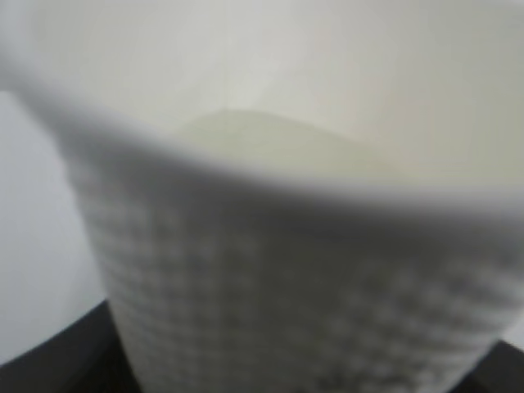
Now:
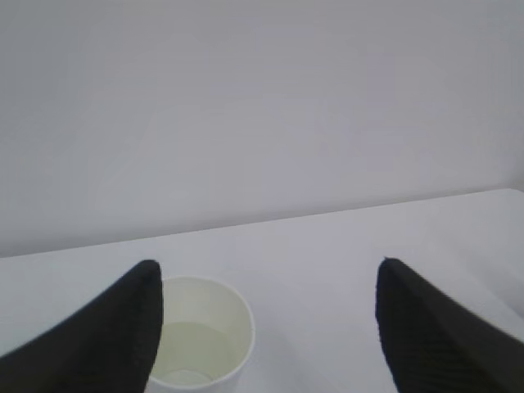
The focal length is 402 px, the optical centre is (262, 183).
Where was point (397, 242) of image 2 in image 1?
out of view
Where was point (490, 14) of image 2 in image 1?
out of view
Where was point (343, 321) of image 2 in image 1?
out of view
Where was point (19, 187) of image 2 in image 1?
out of view
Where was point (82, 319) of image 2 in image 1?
on the gripper
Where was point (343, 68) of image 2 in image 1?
out of view
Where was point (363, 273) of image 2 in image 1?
out of view
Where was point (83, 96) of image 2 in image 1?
out of view
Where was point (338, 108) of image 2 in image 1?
out of view
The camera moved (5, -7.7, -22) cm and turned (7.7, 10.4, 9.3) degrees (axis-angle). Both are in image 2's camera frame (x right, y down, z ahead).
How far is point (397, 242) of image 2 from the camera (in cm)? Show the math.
Match in image 1: out of view, so can't triangulate
Depth ≈ 58.6 cm
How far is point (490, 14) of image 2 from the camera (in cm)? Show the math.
Match in image 1: out of view, so can't triangulate
Depth ≈ 56.0 cm
